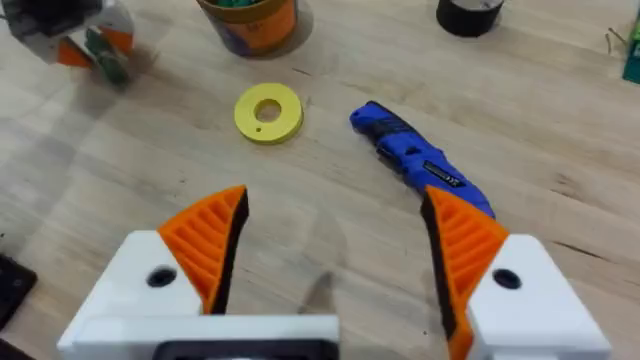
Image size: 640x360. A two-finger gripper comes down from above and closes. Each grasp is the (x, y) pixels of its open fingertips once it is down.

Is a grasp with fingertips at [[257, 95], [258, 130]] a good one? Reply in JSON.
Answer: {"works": false, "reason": "too_narrow"}

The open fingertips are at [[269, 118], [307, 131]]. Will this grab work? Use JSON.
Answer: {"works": true}

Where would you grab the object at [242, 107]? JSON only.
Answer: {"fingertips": [[231, 130], [268, 117]]}

